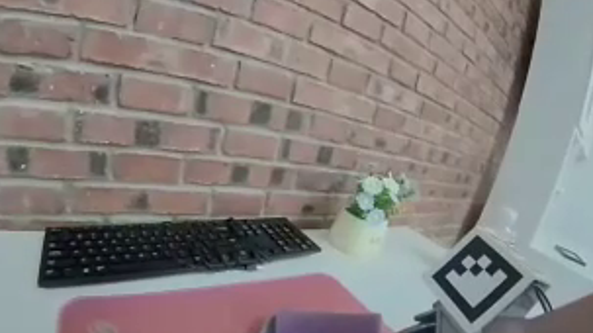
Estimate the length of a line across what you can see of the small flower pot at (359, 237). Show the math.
Real size: about 11.4 cm
Edges: (332, 229), (383, 241)
Size in the image = sqrt((383 - 332)^2 + (241 - 229)^2) = 52 px
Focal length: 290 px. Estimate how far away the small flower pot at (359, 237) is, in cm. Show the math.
Depth = focal length * real size / size in the image = 290 * 11.4 / 52 = 63.6 cm
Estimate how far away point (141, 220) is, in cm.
49.3
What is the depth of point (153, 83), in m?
0.418
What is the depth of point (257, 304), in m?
0.382
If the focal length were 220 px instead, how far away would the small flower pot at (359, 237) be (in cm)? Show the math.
Depth = focal length * real size / size in the image = 220 * 11.4 / 52 = 48.2 cm
